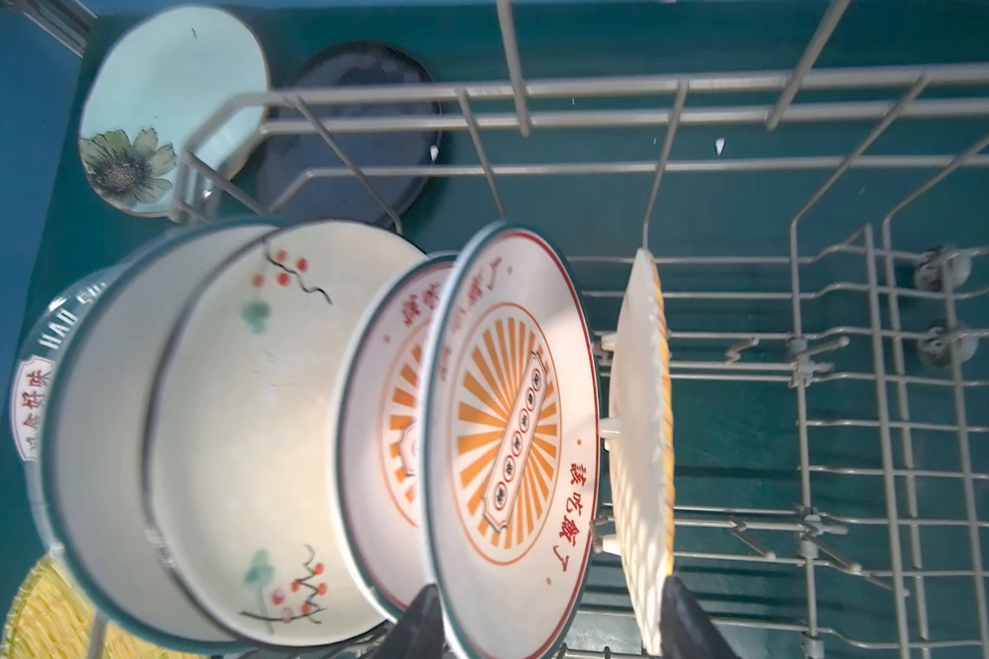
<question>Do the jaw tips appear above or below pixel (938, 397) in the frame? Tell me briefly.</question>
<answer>The jaw tips appear below pixel (938, 397) in the frame.</answer>
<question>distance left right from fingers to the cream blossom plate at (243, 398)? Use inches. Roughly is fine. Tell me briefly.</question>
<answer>5 inches to the left.</answer>
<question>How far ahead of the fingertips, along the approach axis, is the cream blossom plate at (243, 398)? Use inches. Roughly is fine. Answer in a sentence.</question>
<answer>That'd be 4 inches.</answer>
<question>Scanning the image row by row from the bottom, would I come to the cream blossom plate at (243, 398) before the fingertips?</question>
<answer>No.</answer>
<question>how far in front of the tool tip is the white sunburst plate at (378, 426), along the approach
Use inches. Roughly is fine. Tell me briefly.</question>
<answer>3 inches ahead.</answer>
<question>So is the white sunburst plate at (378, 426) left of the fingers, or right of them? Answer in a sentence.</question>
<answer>It's left for the white sunburst plate at (378, 426).</answer>
